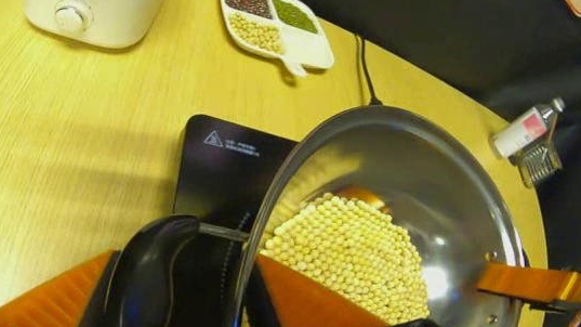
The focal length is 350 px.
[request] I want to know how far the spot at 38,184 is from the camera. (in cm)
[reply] 17 centimeters
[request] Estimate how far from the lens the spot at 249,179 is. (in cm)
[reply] 21 centimeters
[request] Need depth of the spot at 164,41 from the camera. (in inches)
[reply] 11 inches
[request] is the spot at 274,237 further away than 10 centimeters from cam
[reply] yes
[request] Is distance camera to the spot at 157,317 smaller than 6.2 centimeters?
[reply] no
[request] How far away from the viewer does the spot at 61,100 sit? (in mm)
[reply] 199 millimeters
